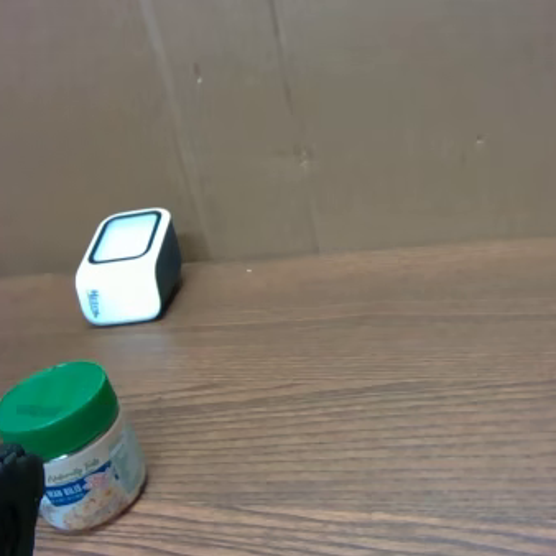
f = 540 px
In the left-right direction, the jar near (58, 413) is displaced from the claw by fifteen centimetres to the left.
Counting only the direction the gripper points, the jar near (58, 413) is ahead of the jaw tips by seventeen centimetres.
